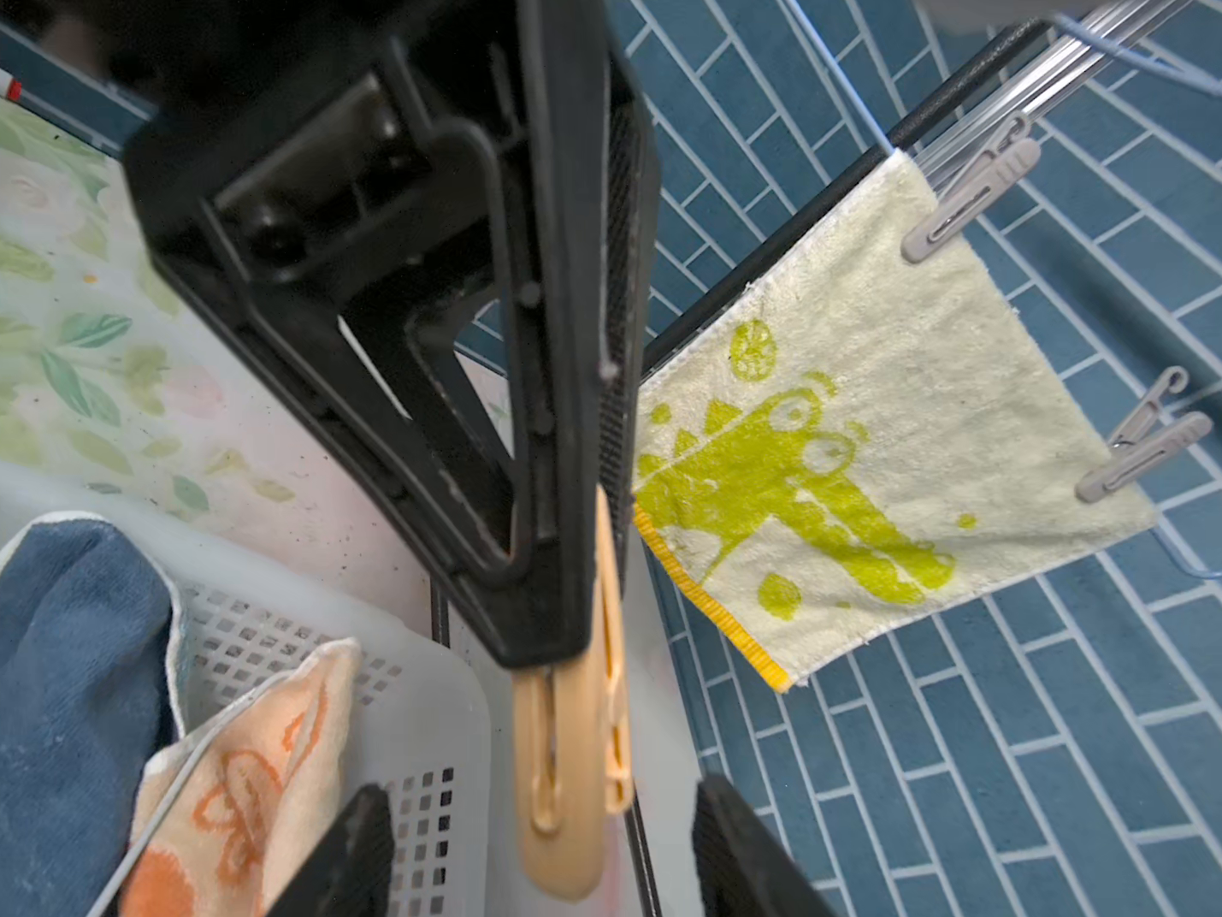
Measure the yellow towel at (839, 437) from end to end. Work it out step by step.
True size ~ 22.8 cm
Opposite edges: (741, 297), (954, 603)
Apparent size = sqrt((954 - 741)**2 + (603 - 297)**2) = 373 px
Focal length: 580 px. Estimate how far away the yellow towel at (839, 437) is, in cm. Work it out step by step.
Depth = focal length * true size / apparent size = 580 * 22.8 / 373 = 35.5 cm
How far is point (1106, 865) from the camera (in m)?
0.40
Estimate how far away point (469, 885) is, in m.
0.26
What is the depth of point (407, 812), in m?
0.30
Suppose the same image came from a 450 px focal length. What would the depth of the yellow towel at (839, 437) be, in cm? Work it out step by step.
Depth = focal length * true size / apparent size = 450 * 22.8 / 373 = 27.5 cm
